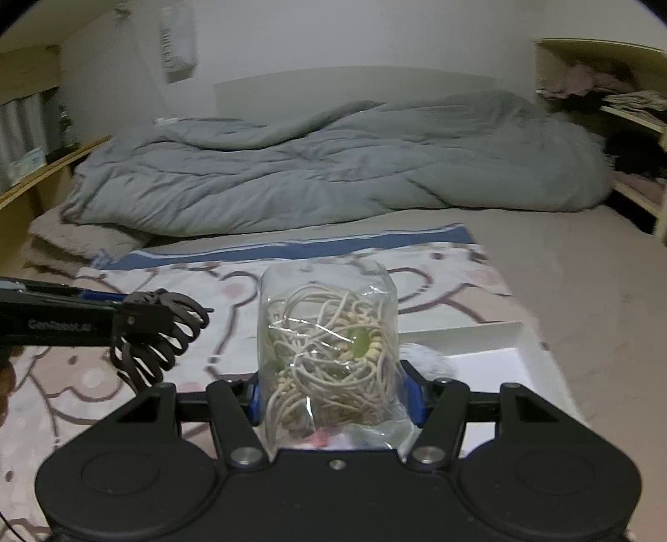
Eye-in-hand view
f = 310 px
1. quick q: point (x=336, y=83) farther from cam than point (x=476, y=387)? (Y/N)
Y.
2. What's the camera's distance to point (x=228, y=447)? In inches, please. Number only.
2.2
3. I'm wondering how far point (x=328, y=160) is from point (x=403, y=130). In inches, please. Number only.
11.3
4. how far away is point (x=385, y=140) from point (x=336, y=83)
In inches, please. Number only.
16.6
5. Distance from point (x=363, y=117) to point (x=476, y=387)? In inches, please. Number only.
36.7
